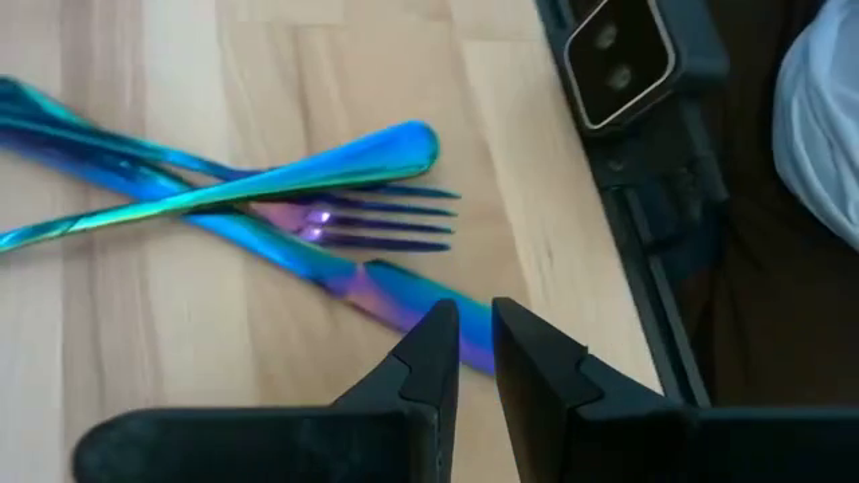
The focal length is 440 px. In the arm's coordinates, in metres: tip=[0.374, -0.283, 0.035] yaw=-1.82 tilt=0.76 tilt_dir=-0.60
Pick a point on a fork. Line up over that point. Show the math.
Fork: at (43, 122)
Going straight down, the gripper lands at: (428, 342)
Error right in the image ≈ -0.119 m
Error up in the image ≈ 0.059 m
Image right, in the arm's axes = (cos(yaw), sin(yaw)) = (cos(-1.82), sin(-1.82)) = (-0.247, -0.969)
Image up, in the arm's axes = (-sin(yaw), cos(yaw)) = (0.969, -0.247)
Move = error right * image right + error up * image up = -0.119 * (-0.247, -0.969) + 0.059 * (0.969, -0.247) = (0.087, 0.101) m
New position = tip + move = (0.374, -0.283) + (0.087, 0.101) = (0.461, -0.182) m
Length of the move = sqrt(0.087^2 + 0.101^2) = 0.133 m
Lined up before the move (within 0.02 m)? 0.133 >= 0.02, so no
